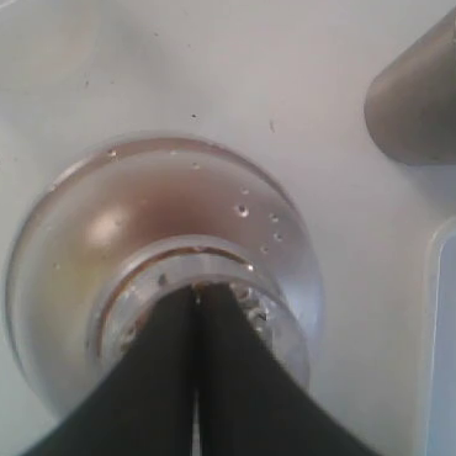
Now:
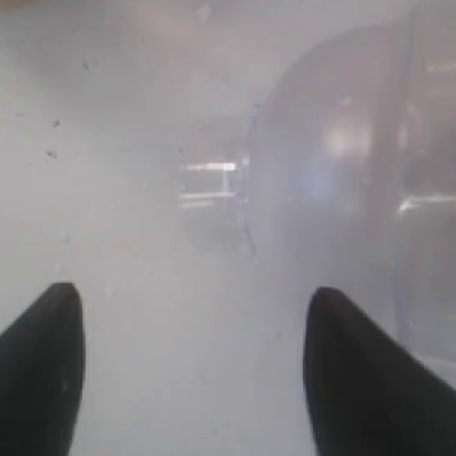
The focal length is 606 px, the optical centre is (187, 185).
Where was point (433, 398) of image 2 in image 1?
on the gripper
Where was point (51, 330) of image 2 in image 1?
on the gripper
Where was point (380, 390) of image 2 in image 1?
on the gripper
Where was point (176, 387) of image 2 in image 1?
out of view
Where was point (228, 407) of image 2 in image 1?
out of view
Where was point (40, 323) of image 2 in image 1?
on the gripper
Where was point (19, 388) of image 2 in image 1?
on the gripper
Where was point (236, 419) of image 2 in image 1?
out of view
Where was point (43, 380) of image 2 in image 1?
on the gripper
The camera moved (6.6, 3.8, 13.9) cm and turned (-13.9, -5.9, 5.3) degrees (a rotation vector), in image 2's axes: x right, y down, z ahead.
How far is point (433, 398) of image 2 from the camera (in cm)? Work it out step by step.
In image 1: it moves with the camera, so can't triangulate
Depth by eye ≈ 8.0 cm
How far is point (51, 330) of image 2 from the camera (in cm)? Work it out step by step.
In image 1: it moves with the camera, so can't triangulate
Depth by eye ≈ 9.6 cm
